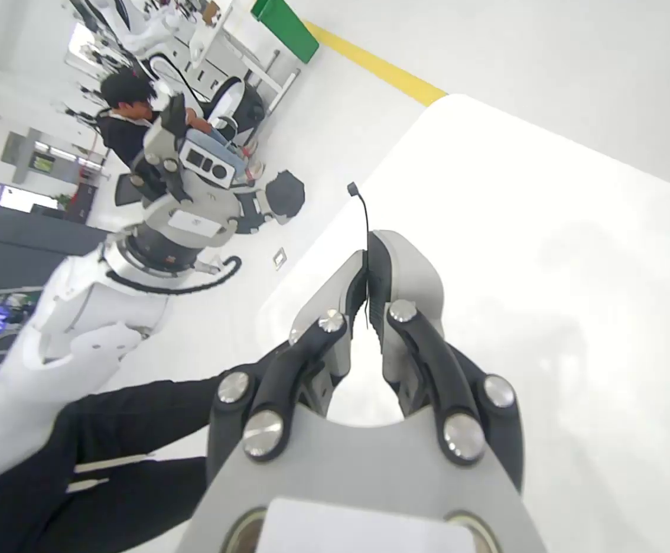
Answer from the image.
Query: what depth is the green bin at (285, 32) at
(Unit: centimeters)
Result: 190.6 centimeters
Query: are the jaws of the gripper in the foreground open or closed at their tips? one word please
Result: closed
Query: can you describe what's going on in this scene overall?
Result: a two-jawed gripper is holding a thin black tie or cable over a plain white surface. to the left there's another robot arm, and behind it a person with dark hair is sitting down. the room looks like a bright lab or workshop with a pale floor and a yellow line on it.
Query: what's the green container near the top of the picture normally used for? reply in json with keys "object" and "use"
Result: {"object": "green bin", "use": "holding trash or other items"}
